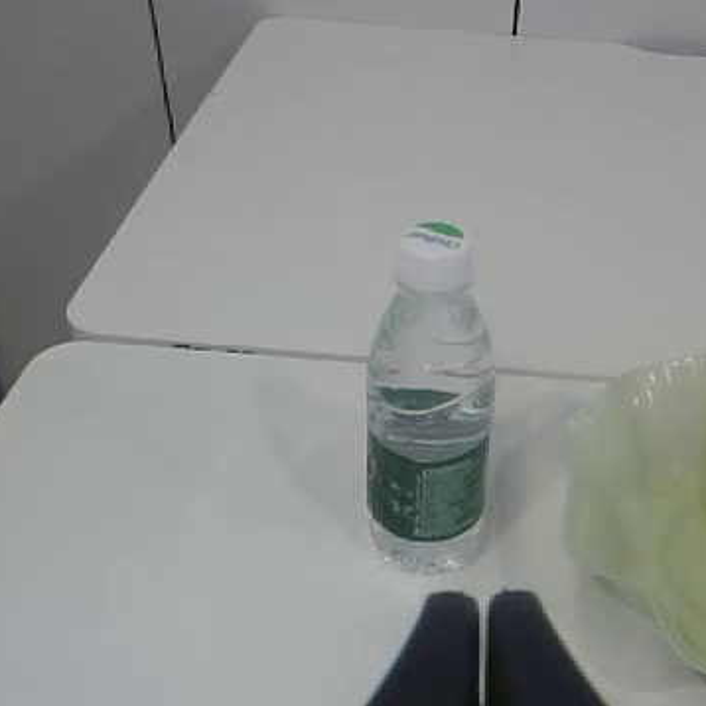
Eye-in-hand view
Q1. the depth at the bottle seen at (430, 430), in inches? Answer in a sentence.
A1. The bottle seen at (430, 430) lies at roughly 16.4 inches from the camera.

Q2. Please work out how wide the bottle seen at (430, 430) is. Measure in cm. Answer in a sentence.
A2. To fit around the bottle seen at (430, 430), the fingers should spread 5.5 centimetres.

